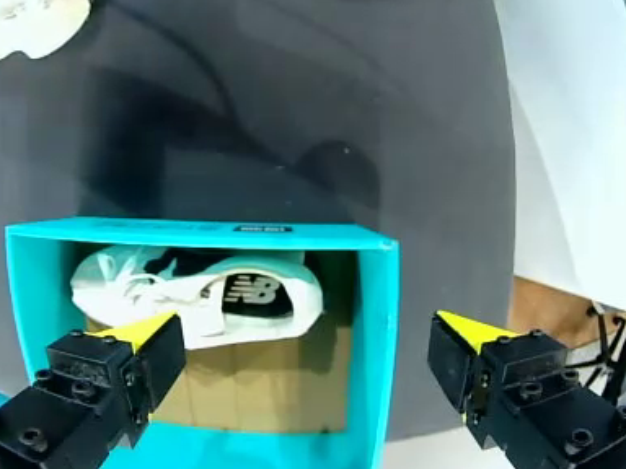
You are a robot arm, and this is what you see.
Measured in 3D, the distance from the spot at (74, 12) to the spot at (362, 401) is 0.604 m.
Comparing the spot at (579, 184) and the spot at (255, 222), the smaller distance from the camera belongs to the spot at (255, 222).
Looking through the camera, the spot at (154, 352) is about 0.088 m away.
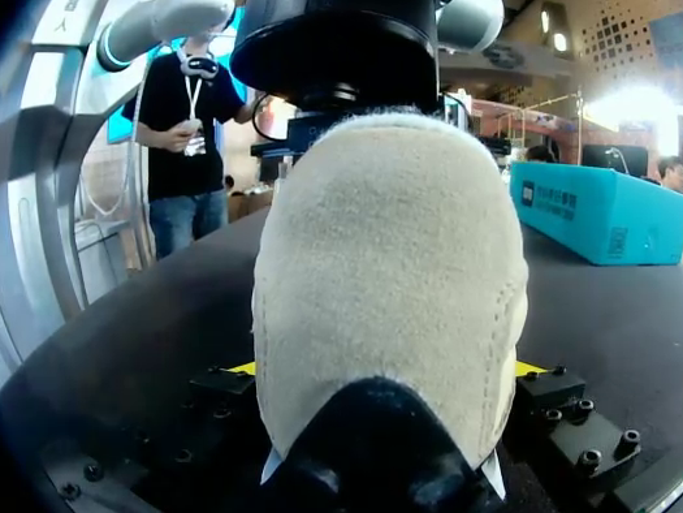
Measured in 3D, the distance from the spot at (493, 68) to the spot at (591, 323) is 7.028 m.
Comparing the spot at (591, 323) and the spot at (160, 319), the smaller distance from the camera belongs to the spot at (591, 323).
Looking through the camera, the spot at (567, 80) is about 3.424 m away.
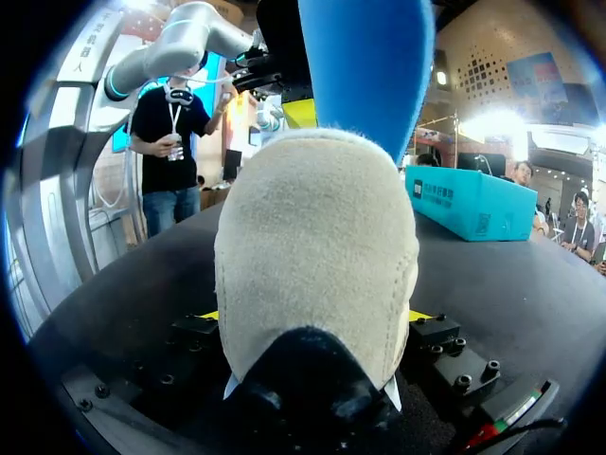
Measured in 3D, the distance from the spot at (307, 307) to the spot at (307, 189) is 0.031 m.
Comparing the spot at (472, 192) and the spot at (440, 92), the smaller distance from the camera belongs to the spot at (472, 192).
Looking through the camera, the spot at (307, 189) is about 0.051 m away.
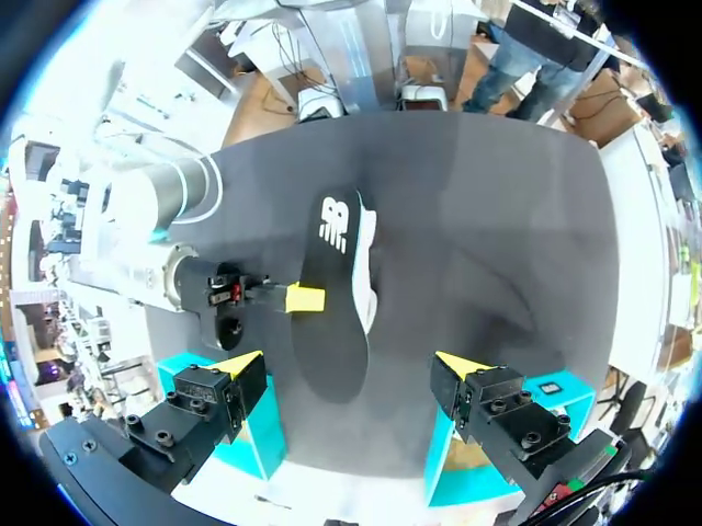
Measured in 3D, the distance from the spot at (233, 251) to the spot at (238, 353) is 0.275 m.
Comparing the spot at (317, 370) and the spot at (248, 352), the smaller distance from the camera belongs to the spot at (317, 370).
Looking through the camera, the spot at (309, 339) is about 0.253 m away.
